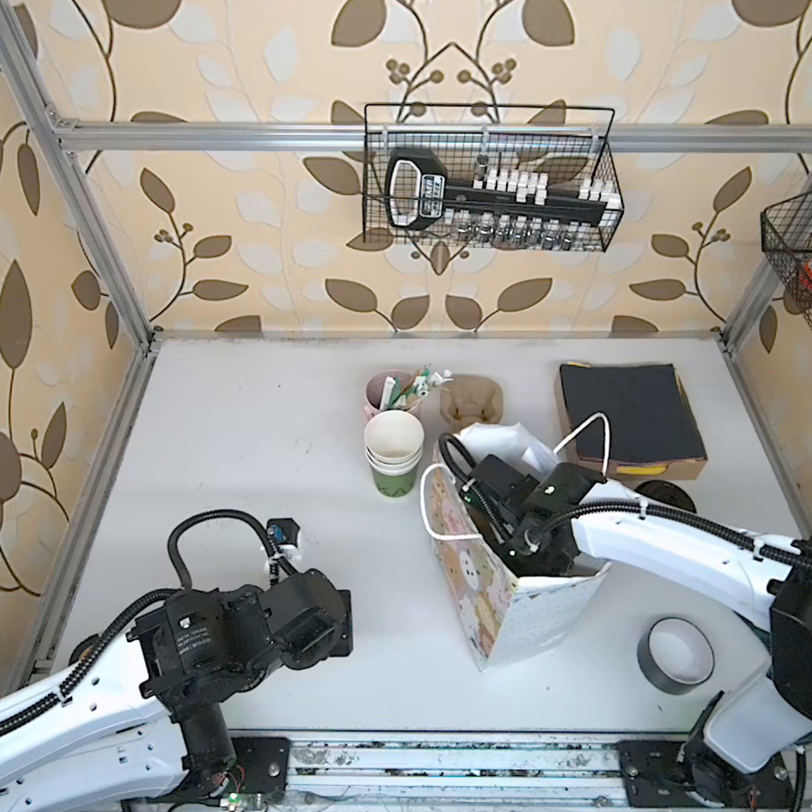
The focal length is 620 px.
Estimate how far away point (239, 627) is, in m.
0.541
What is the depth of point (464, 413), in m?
1.086
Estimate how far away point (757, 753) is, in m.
0.600
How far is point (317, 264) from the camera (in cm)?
113.6
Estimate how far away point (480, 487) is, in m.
0.680
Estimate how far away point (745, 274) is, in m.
1.147
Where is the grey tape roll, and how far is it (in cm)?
(661, 683), 82.6 cm
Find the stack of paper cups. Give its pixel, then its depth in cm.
(392, 443), 96.7 cm
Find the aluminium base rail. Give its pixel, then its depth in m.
(595, 765), 0.767 m
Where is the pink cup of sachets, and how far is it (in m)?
(385, 389), 0.900 m
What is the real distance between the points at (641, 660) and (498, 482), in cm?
37.9
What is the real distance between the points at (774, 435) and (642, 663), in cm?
55.4
